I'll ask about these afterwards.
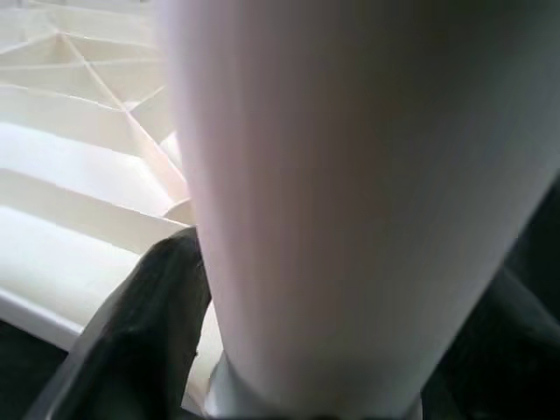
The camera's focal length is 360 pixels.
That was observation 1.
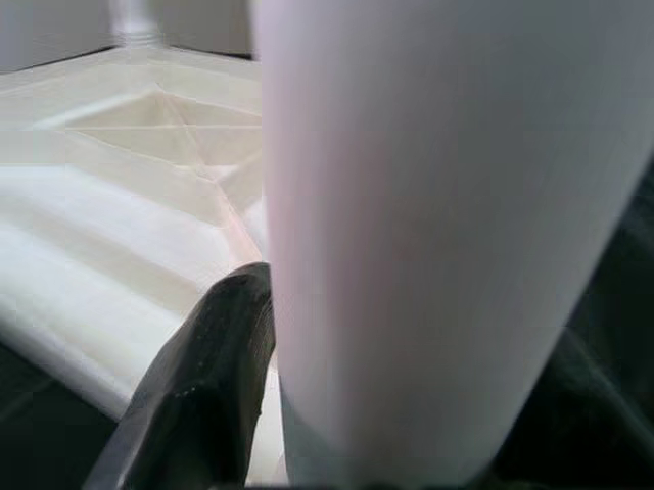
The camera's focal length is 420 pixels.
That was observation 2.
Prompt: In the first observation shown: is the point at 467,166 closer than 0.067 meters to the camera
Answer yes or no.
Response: Yes.

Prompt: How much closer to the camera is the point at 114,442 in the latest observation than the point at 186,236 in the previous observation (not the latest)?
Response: 0.021 meters.

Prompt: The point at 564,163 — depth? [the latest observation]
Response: About 0.047 meters.

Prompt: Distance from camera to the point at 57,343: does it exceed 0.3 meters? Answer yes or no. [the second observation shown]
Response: No.

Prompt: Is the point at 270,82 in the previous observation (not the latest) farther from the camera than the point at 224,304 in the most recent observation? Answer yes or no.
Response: No.

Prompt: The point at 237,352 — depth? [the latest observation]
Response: About 0.063 meters.

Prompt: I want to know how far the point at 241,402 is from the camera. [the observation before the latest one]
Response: About 0.068 meters.

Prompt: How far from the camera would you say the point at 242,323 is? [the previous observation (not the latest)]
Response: About 0.061 meters.

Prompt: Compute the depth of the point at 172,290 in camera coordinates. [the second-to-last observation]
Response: About 0.064 meters.

